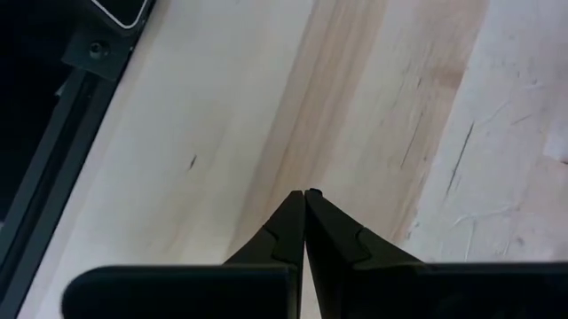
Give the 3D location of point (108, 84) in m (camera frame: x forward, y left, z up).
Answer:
(0.126, 0.076, 0.032)

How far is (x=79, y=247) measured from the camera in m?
0.124

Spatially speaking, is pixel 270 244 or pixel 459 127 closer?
pixel 270 244

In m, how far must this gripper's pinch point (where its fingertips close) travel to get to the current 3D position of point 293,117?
0.042

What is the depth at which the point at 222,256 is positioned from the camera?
12.6cm

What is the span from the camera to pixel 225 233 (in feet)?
0.414

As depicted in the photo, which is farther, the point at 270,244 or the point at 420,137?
the point at 420,137

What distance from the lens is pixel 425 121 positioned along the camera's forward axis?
13.1 centimetres

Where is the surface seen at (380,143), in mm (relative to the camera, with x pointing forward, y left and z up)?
(130, -44, 7)

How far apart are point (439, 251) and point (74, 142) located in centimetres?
16.8

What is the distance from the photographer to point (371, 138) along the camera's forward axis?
130 millimetres

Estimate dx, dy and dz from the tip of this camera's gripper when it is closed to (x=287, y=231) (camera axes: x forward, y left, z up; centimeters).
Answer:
(-3.6, 1.0, 0.0)

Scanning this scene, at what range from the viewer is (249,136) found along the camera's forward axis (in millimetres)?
128

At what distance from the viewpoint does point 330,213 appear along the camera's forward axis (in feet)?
0.278

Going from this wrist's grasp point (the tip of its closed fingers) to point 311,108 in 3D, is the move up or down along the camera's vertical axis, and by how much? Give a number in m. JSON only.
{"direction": "up", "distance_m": 0.041}

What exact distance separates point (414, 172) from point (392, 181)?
0.036 feet

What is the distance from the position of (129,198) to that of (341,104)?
0.102 metres

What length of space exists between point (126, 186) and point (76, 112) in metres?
0.039

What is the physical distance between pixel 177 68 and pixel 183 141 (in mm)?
33

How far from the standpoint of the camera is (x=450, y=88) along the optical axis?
0.132m

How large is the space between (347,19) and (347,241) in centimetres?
10.6

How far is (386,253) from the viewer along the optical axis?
0.203 feet

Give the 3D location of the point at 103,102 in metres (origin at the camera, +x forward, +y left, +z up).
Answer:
(0.125, 0.078, 0.024)

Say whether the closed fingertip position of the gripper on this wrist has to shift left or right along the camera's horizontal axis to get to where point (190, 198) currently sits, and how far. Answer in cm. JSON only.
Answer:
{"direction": "left", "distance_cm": 5.1}
